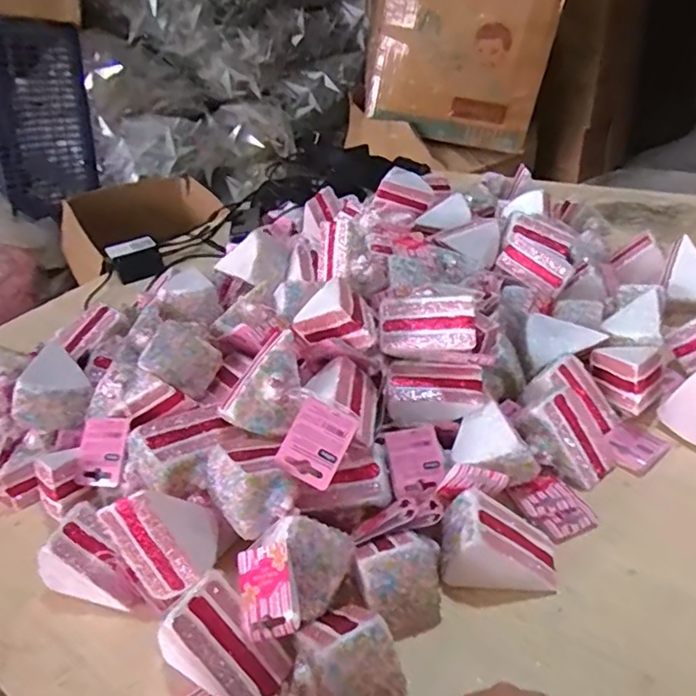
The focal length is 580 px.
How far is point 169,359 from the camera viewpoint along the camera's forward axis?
49.4 centimetres

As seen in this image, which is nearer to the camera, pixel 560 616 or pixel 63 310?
pixel 560 616

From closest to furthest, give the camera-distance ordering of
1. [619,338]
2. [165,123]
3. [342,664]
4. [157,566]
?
[342,664] → [157,566] → [619,338] → [165,123]

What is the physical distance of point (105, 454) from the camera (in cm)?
47.3

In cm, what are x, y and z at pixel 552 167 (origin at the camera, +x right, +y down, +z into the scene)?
(90.5, -80.0, 258.7)

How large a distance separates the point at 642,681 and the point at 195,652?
0.294 m

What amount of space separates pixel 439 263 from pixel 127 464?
41.0cm

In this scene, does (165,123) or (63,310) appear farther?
(165,123)

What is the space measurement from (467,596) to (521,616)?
1.59 inches

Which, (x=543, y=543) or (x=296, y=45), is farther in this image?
(x=296, y=45)

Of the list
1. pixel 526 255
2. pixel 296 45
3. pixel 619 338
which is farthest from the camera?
pixel 296 45

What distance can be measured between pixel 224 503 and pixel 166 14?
1.890m

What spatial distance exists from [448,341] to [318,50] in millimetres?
2526

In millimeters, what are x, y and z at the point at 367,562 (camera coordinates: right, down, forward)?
(14, 148, 403)

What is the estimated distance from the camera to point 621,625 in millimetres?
419

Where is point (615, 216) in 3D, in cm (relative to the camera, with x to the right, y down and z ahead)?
(45.4, -22.3, 99.2)

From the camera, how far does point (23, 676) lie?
0.424 metres

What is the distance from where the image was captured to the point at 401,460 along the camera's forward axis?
48.5 cm

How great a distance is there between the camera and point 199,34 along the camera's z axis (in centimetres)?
200.1

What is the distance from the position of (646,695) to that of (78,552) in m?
0.402

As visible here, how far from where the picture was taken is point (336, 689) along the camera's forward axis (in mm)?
347

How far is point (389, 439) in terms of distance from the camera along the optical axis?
1.609 ft

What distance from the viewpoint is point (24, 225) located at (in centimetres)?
130.6
